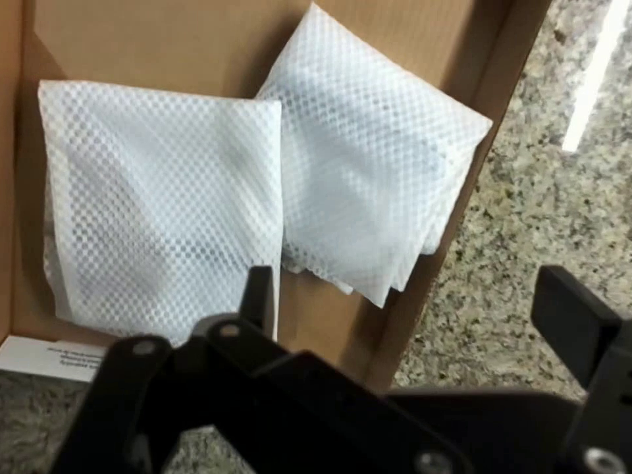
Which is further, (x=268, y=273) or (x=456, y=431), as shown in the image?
(x=268, y=273)

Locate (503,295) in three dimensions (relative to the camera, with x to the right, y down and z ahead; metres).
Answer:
(0.171, 0.053, 0.439)

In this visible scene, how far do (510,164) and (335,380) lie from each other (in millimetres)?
346

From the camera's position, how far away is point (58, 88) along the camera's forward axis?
31.5 centimetres

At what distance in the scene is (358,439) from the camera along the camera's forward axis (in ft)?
0.242

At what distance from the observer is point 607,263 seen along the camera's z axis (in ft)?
1.424

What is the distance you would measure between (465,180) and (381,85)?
0.092m

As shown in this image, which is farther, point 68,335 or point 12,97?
point 68,335

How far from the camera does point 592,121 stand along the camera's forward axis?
38.1 centimetres

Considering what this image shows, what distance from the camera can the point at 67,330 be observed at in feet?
1.309

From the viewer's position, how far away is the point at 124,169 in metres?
0.336

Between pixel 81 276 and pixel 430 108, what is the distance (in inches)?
10.81

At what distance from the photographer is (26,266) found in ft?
1.233

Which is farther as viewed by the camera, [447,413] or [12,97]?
[12,97]

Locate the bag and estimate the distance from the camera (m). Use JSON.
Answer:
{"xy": [162, 205], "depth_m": 0.346}

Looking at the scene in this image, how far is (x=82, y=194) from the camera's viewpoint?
338 mm

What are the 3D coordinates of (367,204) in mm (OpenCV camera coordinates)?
(35, -22, 329)
